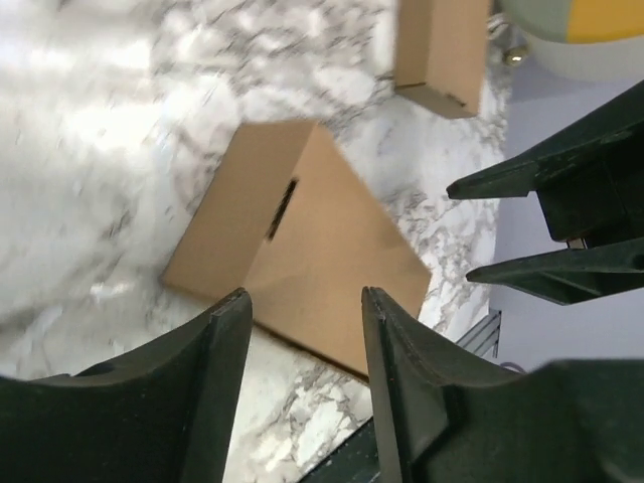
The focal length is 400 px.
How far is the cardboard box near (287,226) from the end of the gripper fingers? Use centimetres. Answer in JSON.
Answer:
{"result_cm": 3.6}
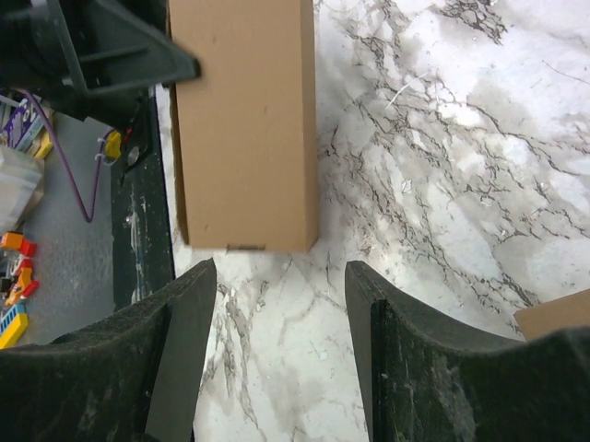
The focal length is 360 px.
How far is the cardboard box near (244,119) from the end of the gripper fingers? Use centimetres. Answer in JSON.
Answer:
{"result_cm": 13.4}
